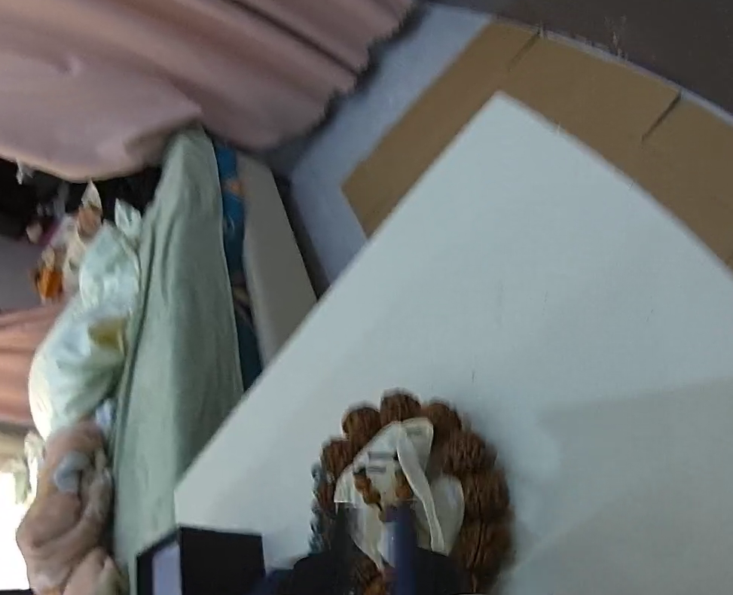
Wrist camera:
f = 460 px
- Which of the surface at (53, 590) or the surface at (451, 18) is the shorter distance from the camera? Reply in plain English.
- The surface at (53, 590) is closest.
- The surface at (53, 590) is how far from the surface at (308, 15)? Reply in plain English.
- They're about 5.1 ft apart.
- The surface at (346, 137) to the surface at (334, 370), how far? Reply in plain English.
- Just about 4.2 ft.
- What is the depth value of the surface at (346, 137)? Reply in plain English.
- Looks like 4.7 ft.
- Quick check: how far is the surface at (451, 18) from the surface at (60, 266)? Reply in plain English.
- About 5.6 ft apart.
